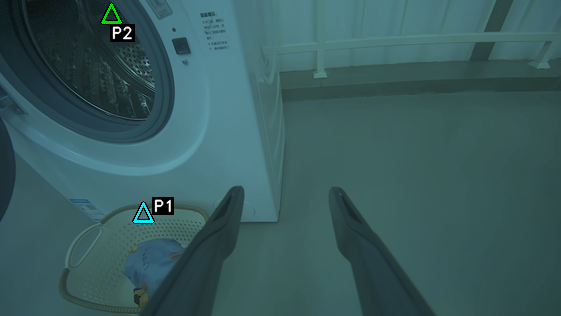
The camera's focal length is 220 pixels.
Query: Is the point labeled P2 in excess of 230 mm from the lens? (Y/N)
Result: Y
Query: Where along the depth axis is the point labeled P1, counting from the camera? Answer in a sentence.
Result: It's roughly 554 mm from the lens.
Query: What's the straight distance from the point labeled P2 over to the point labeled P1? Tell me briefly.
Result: Roughly 563 mm in a straight line.
